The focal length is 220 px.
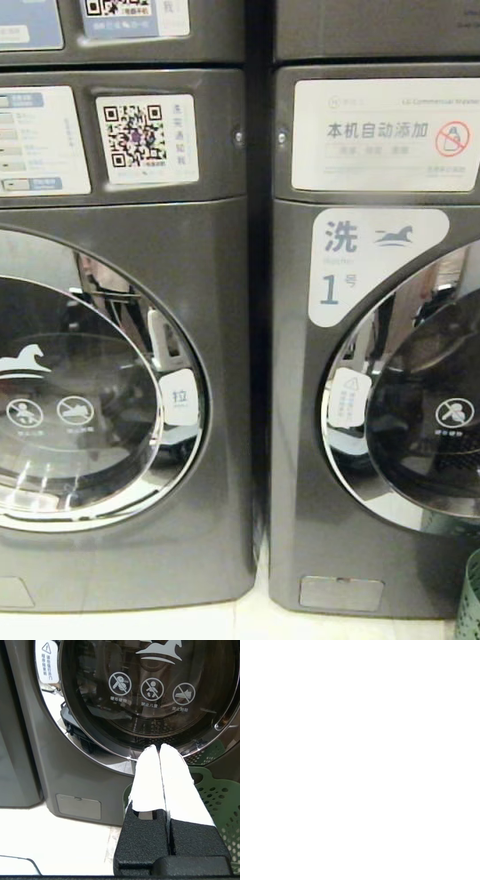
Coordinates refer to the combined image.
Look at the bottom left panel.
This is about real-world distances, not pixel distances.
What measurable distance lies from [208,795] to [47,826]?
0.594 m

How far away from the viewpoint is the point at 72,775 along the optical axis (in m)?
0.697

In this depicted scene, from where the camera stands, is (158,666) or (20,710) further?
(20,710)

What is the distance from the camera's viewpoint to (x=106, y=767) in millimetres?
638

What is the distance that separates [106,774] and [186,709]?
0.991 ft

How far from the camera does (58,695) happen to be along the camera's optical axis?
0.526 m

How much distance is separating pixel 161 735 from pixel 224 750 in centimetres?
17.6

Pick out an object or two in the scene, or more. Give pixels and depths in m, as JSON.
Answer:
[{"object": "door", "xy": [153, 690], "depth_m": 0.494}]

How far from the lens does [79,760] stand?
0.649m

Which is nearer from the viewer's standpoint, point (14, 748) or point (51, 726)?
point (51, 726)

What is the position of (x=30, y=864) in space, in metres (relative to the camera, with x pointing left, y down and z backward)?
(0.194, 0.228, -0.487)

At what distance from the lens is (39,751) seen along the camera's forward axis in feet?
2.196

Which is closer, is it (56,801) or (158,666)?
(158,666)

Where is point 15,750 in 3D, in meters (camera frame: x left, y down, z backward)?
(0.327, -0.031, -0.710)

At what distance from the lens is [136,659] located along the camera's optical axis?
461 millimetres

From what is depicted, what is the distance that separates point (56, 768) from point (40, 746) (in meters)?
0.083

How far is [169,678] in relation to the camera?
0.474m

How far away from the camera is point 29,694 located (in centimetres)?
55.3
